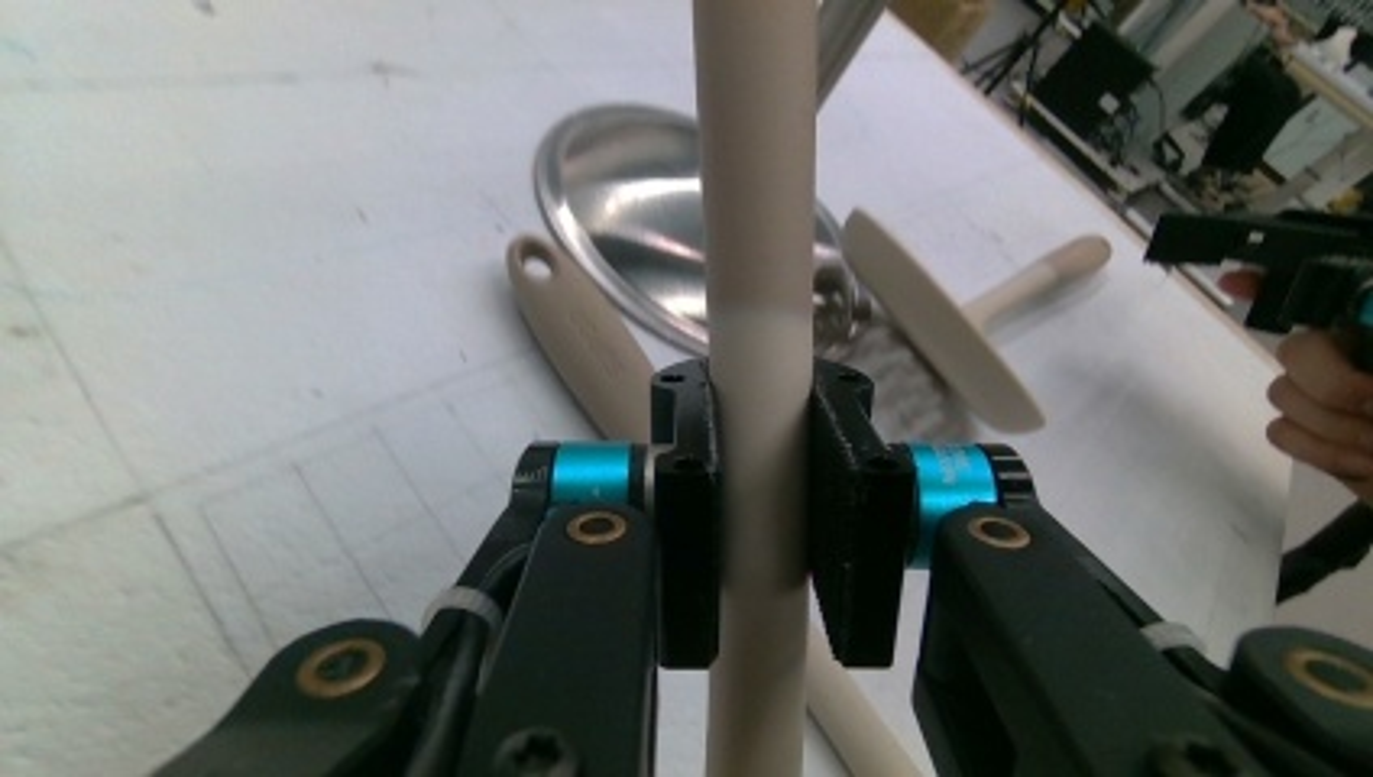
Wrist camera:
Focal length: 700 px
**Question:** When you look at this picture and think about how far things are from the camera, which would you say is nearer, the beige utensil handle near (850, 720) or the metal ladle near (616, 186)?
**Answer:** The beige utensil handle is nearer the lens.

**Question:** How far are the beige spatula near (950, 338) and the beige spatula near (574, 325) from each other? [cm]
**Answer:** Around 11.4 centimeters, point to point.

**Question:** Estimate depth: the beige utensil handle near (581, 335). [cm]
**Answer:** Depth: 19.9 centimeters.

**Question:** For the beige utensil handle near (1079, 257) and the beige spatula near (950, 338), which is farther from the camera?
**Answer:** The farther one is the beige utensil handle.

